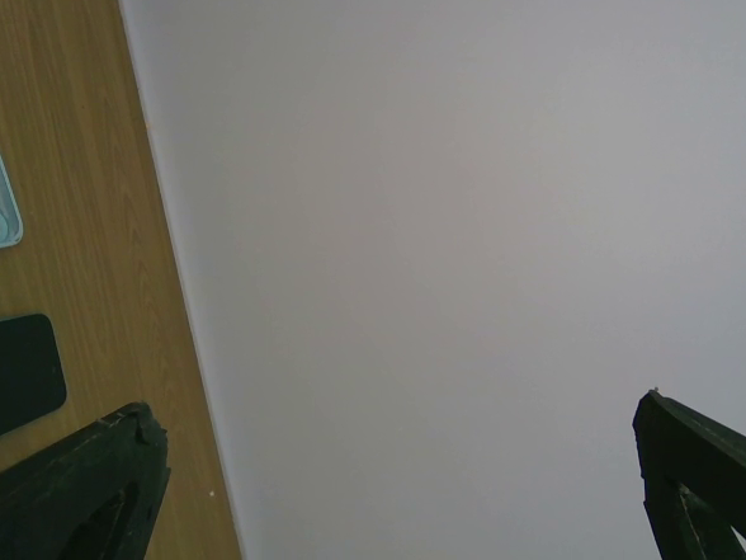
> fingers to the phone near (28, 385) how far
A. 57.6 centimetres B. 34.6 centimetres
B
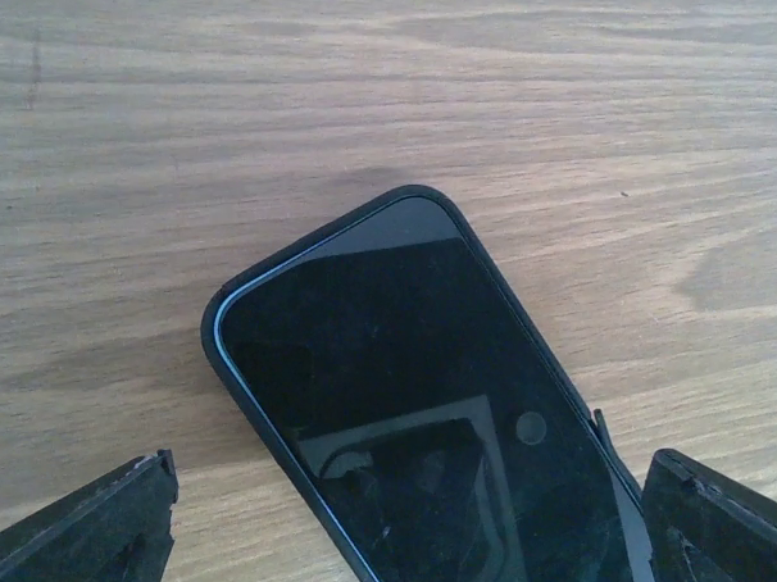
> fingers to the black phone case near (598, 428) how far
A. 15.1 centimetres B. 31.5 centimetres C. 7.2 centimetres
C
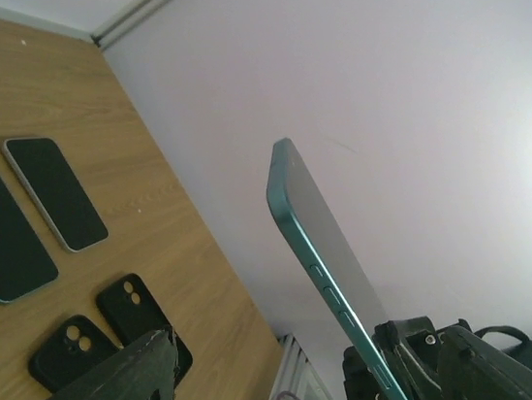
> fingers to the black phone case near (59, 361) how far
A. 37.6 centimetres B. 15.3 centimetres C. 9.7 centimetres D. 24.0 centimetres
A
